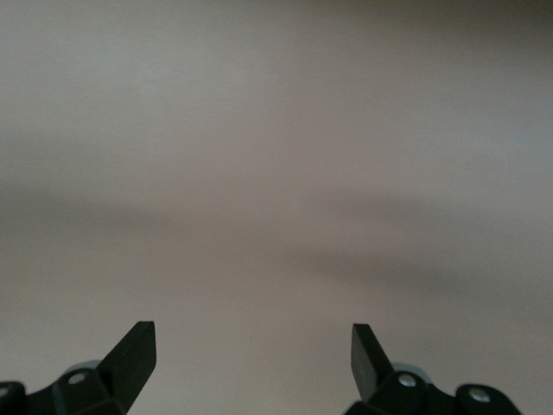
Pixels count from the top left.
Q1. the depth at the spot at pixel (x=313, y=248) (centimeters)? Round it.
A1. In camera coordinates, the spot at pixel (x=313, y=248) has a depth of 48 centimeters.

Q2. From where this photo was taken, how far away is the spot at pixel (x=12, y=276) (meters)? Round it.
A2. The spot at pixel (x=12, y=276) has a depth from the camera of 0.51 meters.

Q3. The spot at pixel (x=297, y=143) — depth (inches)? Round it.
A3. The spot at pixel (x=297, y=143) lies at roughly 18 inches from the camera.

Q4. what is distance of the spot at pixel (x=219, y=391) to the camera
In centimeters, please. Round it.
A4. The distance between the lens and the spot at pixel (x=219, y=391) is 55 centimeters.

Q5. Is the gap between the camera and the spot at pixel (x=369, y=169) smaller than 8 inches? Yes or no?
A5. no

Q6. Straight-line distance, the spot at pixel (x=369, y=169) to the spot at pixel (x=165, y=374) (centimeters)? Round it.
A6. A string stretched from the spot at pixel (x=369, y=169) to the spot at pixel (x=165, y=374) would measure 46 centimeters.

